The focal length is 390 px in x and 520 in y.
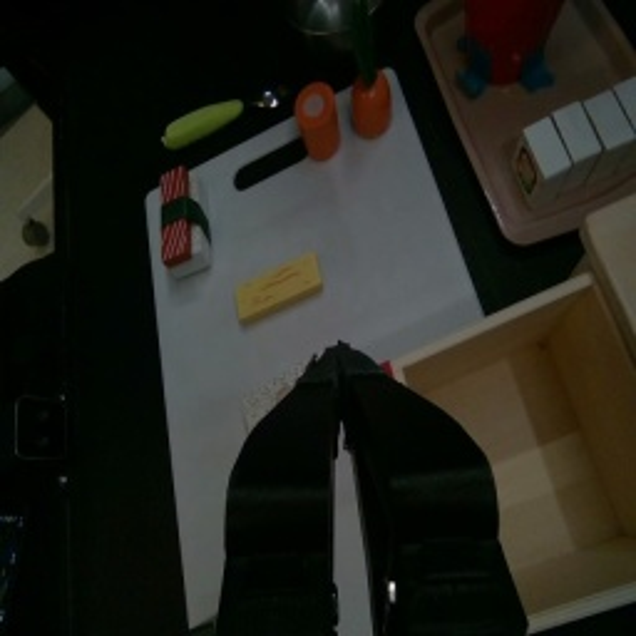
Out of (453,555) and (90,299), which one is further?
(90,299)

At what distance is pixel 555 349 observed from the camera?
0.263 m

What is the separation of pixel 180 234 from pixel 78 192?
0.645 feet

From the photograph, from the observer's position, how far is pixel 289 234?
0.363 metres

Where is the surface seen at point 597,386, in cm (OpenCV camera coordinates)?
(15.8, 3.0, 22.0)

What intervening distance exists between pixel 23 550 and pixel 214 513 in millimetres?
178

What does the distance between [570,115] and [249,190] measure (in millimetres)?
278

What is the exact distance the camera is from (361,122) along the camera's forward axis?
36.3 centimetres

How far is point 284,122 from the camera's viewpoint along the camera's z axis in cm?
40.5

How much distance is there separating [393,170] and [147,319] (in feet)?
0.838

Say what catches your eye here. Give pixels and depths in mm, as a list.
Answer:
- yellow block (281, 289): 335 mm
- white mat (274, 224): 370 mm

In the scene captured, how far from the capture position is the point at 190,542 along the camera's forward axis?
302 mm

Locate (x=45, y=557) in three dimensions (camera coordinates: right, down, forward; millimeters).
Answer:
(-232, 153, 326)

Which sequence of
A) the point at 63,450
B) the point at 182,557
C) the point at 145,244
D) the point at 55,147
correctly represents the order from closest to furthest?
the point at 182,557, the point at 63,450, the point at 145,244, the point at 55,147

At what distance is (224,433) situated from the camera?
32.1 centimetres

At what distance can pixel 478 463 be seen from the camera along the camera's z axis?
0.076 meters

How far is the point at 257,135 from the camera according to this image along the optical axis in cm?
41.0

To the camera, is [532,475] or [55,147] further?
[55,147]
